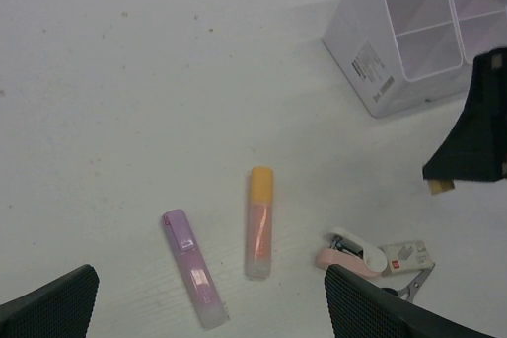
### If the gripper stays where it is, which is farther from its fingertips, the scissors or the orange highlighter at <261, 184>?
the scissors

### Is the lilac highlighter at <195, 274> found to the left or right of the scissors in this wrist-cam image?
left

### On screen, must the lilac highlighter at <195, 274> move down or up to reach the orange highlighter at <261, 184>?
up

